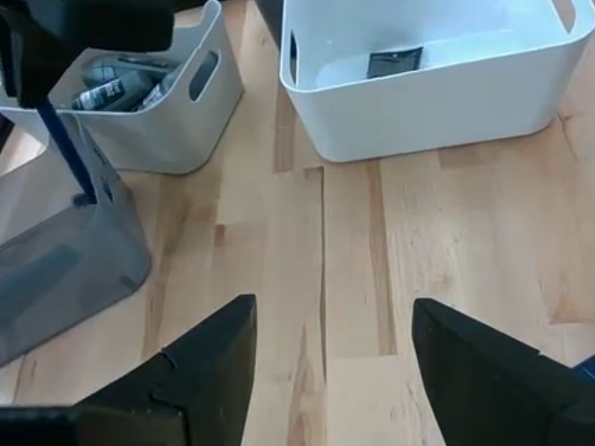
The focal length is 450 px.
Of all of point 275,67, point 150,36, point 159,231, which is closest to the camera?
point 150,36

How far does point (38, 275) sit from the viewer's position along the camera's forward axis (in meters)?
0.287

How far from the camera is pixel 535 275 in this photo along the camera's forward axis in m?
0.272

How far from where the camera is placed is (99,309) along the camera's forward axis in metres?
0.336

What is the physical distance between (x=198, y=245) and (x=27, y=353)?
0.153 m

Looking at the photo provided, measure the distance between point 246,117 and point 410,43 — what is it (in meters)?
0.160

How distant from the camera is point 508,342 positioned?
3.13 inches

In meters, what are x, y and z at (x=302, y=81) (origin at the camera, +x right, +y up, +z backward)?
(0.004, 0.115, -0.369)

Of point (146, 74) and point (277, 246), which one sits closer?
point (277, 246)

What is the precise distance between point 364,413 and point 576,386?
20.9 cm

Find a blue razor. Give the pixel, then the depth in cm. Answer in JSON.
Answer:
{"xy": [70, 149], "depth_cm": 32.7}

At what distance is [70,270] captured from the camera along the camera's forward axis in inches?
11.65

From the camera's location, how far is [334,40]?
0.400 m

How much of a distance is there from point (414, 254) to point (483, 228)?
0.048 metres

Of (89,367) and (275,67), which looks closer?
(89,367)

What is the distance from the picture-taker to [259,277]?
32.1cm

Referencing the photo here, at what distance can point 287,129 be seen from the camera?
0.394m

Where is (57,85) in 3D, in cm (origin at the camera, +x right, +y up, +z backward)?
(-23.7, 13.6, -44.3)
